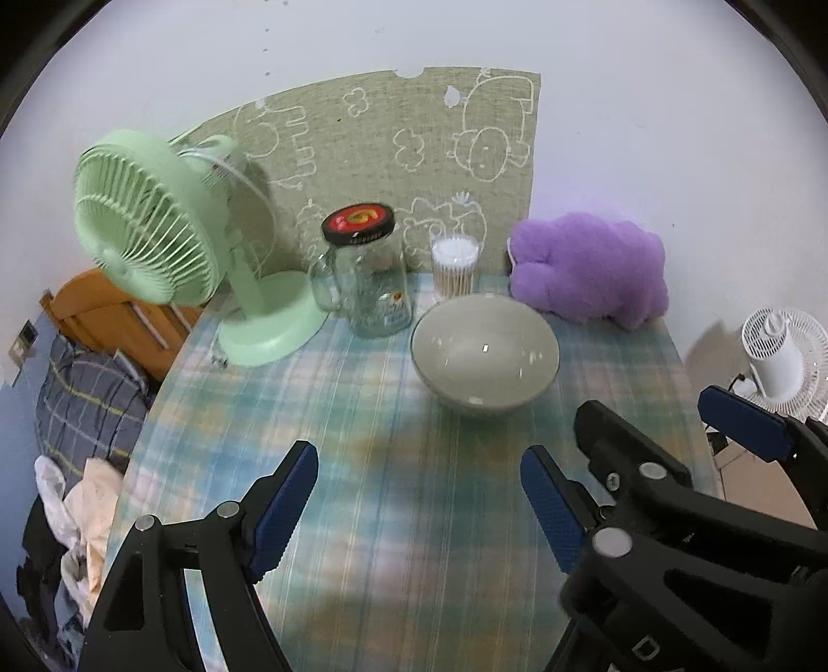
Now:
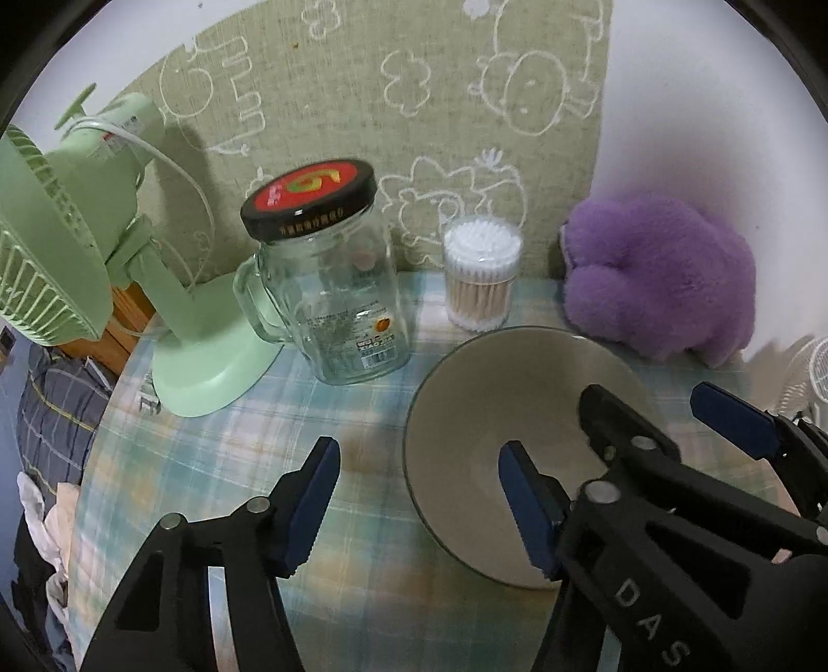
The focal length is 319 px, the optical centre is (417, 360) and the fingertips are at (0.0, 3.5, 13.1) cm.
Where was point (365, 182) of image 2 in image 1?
[390, 218]
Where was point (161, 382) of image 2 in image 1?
[230, 344]
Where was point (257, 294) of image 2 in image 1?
[323, 280]
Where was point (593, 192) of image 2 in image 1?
[530, 214]
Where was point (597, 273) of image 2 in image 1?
[531, 267]
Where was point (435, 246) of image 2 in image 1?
[427, 255]
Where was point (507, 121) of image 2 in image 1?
[472, 174]
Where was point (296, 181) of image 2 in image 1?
[352, 215]
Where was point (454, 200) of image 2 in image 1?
[439, 225]
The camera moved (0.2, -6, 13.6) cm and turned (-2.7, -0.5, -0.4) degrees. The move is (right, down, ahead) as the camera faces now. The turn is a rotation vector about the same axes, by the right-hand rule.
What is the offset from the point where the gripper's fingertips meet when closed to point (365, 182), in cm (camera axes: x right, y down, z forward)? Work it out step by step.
In image 1: (390, 218)
Lens distortion: noticeable, but triangulation still works here
Corrected for the turn = (390, 218) rotated by (2.7, 0.5, 0.4) degrees = (393, 200)
Disparity in x = 393 - 365 = 28 px
Pixels from centre = 393 - 417 = -24 px
Depth = (focal length · move right - pixels from centre · move ahead) / disparity = (319 · 0.2 - (-24) · 13.6) / 28 = (63.8 - (-326.4)) / 28 = 390.2 / 28 = 13.9 cm
Right of the camera ≈ -2.6 cm
Down from the camera ≈ -8.8 cm
Offset = (right, down, depth) - fingertips = (-2.6, -8.8, 13.9) - (0.0, 3.5, 13.1) = (-2.6, -12.3, 0.8) cm
Between the fingers? no
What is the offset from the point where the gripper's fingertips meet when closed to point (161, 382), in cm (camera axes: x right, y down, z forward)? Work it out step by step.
In image 1: (230, 344)
Lens distortion: too large to triangulate
Depth by eye ≈ 22.8 cm
Right of the camera ≈ -24.2 cm
Down from the camera ≈ 2.1 cm
Offset = (right, down, depth) - fingertips = (-24.2, 2.1, 22.8) - (0.0, 3.5, 13.1) = (-24.2, -1.4, 9.7) cm
Between the fingers? no
